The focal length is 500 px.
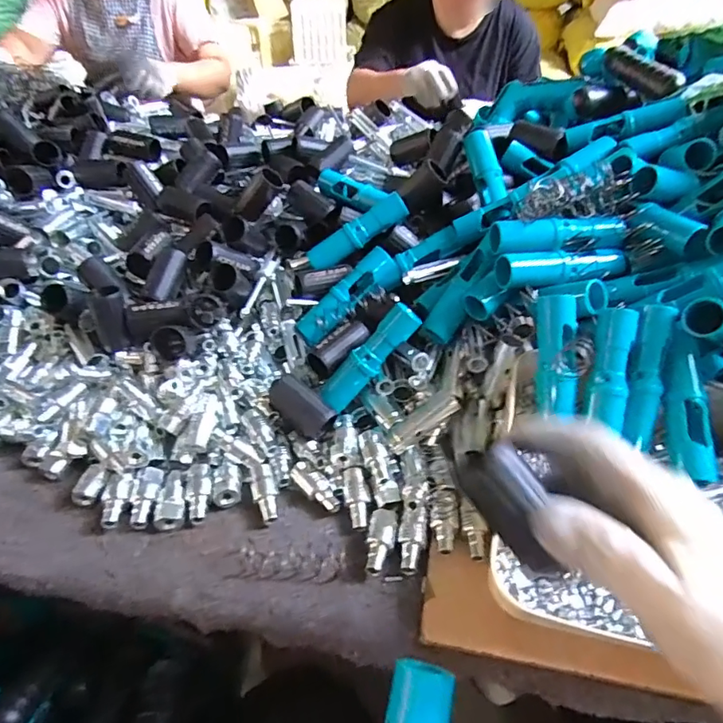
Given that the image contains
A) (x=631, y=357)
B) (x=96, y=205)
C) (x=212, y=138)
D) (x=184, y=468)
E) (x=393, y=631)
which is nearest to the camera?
(x=393, y=631)

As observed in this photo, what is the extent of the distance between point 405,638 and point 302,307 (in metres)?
0.34

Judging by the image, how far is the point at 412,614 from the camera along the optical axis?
35.8 centimetres

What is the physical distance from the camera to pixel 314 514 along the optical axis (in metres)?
0.43

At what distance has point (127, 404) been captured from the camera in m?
0.46

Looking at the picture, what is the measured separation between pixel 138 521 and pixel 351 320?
262 mm

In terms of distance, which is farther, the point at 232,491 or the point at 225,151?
the point at 225,151

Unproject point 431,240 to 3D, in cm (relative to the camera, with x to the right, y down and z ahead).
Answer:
(7.5, -12.9, 53.4)

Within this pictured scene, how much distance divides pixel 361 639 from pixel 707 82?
0.63 meters

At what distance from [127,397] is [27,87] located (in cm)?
96.3

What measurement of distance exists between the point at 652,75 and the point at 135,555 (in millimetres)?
738

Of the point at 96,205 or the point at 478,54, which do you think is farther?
the point at 478,54

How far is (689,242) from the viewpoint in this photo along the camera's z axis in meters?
0.42

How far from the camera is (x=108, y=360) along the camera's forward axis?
518 mm

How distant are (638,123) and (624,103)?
124mm

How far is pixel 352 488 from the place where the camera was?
1.402 feet

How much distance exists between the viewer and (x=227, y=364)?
0.50 m

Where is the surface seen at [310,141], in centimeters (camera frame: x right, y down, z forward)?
(-6.8, -29.8, 68.0)

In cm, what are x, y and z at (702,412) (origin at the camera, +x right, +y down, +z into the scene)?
(26.3, 4.0, 38.7)

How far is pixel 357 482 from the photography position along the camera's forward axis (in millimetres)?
431

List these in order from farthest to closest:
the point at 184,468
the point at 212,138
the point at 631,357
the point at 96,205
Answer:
the point at 212,138 > the point at 96,205 > the point at 184,468 > the point at 631,357

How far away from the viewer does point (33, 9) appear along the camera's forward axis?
141.8 centimetres

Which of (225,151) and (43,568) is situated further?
(225,151)
